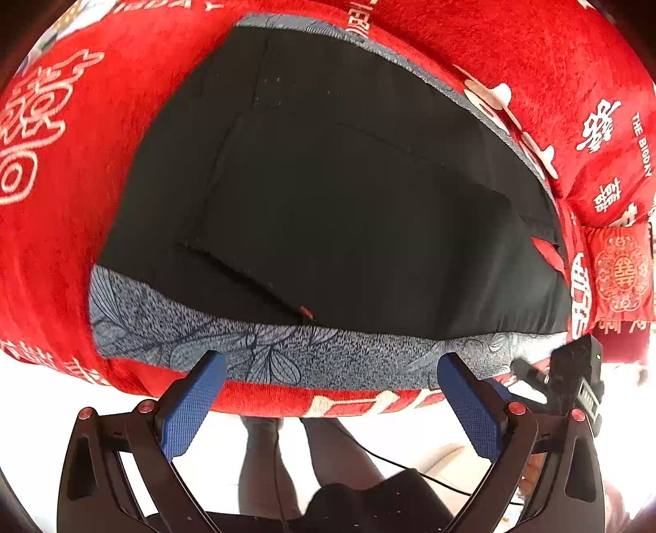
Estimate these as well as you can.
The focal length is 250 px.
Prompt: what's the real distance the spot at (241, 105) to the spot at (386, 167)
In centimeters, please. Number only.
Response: 11.0

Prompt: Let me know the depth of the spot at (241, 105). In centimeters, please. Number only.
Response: 13.2

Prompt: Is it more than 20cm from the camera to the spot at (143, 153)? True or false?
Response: false

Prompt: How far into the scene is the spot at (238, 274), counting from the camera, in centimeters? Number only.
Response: 12.7

